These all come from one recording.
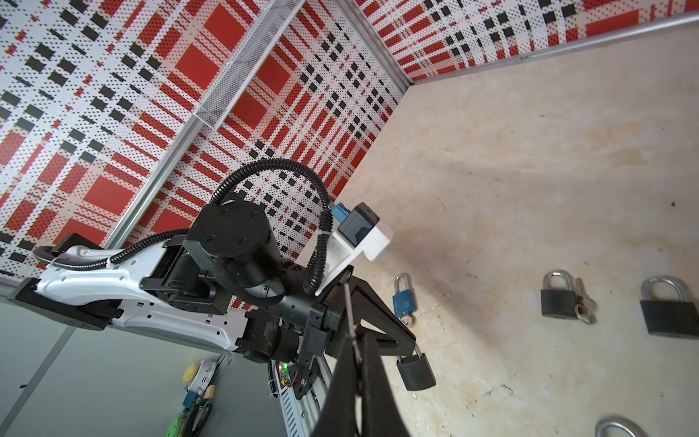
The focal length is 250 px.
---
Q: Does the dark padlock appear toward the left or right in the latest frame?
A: right
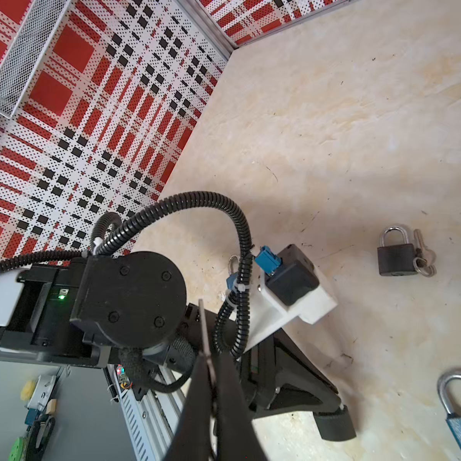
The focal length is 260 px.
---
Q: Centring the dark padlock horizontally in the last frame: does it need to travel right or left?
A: left
